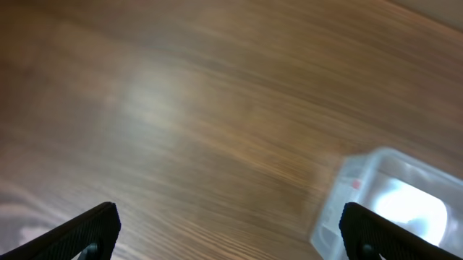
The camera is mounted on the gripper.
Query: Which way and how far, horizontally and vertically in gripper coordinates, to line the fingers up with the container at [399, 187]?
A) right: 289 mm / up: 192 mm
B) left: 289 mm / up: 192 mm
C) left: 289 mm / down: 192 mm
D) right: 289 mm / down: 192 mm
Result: D
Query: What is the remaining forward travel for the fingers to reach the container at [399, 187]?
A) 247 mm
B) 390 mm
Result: A
